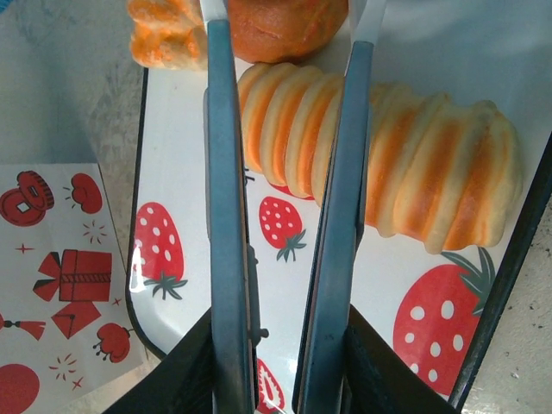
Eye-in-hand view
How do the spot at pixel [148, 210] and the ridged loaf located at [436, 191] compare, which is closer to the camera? the ridged loaf located at [436, 191]
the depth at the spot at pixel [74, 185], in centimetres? 32.7 centimetres
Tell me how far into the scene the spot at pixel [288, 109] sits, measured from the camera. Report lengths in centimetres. 16.0 centimetres
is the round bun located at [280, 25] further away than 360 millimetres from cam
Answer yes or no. no
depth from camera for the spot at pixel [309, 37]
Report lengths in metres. 0.169 metres
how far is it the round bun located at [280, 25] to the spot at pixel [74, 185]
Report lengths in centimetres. 26.6 centimetres
